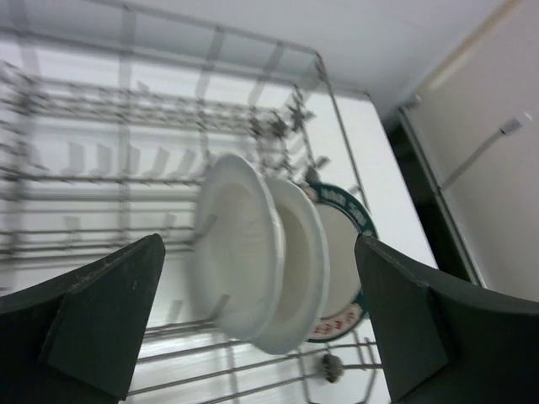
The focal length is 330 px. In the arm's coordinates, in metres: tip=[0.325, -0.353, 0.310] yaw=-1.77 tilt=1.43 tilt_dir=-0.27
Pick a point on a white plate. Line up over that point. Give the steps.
White plate: at (238, 257)
Spot straight below the gripper: (156, 336)
Gap right in the picture ≈ 0.057 m
Gap up in the picture ≈ 0.068 m
Picture right, in the arm's axes = (cos(yaw), sin(yaw)) = (cos(-1.77), sin(-1.77)) = (-0.198, -0.980)
Picture up, in the arm's axes = (-sin(yaw), cos(yaw)) = (0.980, -0.198)
Move = gap right · picture right + gap up · picture up = 0.057 · (-0.198, -0.980) + 0.068 · (0.980, -0.198) = (0.055, -0.069) m
New position = tip + move = (0.325, -0.353) + (0.055, -0.069) = (0.380, -0.422) m
Distance to move = √(0.055² + (-0.069)²) = 0.088 m
Already lined up (within 0.02 m)? 0.088 ≥ 0.02, so no
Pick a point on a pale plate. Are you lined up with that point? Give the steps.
Pale plate: at (345, 218)
Spot straight below the gripper: (156, 336)
Gap right in the picture ≈ 0.166 m
Gap up in the picture ≈ 0.115 m
Picture right, in the arm's axes = (cos(yaw), sin(yaw)) = (cos(-1.77), sin(-1.77)) = (-0.198, -0.980)
Picture up, in the arm's axes = (-sin(yaw), cos(yaw)) = (0.980, -0.198)
Move = gap right · picture right + gap up · picture up = 0.166 · (-0.198, -0.980) + 0.115 · (0.980, -0.198) = (0.080, -0.185) m
New position = tip + move = (0.325, -0.353) + (0.080, -0.185) = (0.405, -0.538) m
Distance to move = √(0.080² + (-0.185)²) = 0.202 m
Lined up (within 0.02 m)? 0.202 ≥ 0.02, so no
